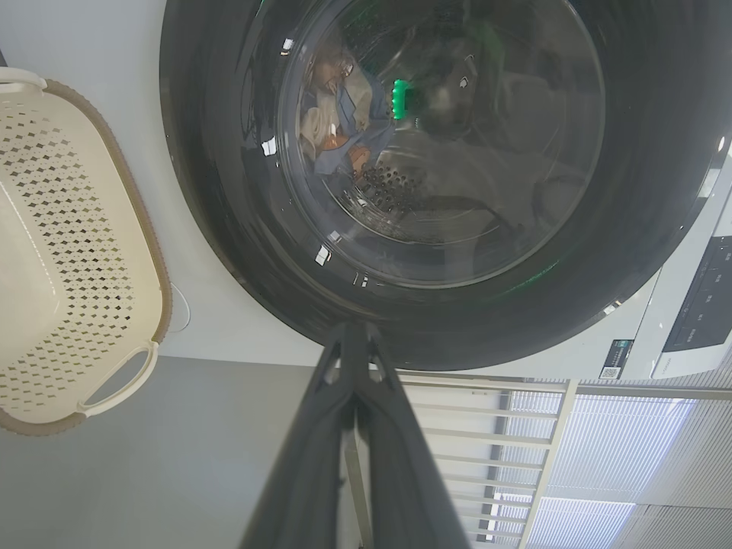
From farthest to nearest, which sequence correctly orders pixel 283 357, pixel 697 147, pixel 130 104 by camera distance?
pixel 283 357, pixel 130 104, pixel 697 147

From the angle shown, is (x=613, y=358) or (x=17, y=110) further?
(x=613, y=358)

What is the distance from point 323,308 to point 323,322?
0.016 metres

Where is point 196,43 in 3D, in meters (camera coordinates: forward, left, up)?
(0.283, 0.134, 0.184)

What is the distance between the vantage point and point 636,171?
0.287 m

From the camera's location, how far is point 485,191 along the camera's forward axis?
1.184 ft

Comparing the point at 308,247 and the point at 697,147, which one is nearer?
the point at 697,147

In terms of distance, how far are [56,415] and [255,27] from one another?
371 millimetres

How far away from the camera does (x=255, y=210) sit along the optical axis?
35.0 cm

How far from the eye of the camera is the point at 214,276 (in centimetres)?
44.6

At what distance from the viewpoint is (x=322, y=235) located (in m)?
0.391

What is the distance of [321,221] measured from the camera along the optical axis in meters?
0.393

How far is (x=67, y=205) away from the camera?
1.282ft

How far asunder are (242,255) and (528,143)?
29.0 centimetres

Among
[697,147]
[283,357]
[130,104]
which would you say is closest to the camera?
[697,147]

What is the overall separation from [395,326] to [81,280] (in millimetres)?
374

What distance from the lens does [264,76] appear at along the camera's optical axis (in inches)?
12.07

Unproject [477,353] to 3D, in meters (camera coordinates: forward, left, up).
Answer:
(0.380, -0.115, -0.082)

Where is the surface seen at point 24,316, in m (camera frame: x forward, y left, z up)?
(0.392, 0.376, -0.046)

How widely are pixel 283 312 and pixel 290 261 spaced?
2.33 inches

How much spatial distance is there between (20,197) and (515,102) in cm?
51.4

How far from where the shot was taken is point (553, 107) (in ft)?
1.011

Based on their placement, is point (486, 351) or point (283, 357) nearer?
point (486, 351)
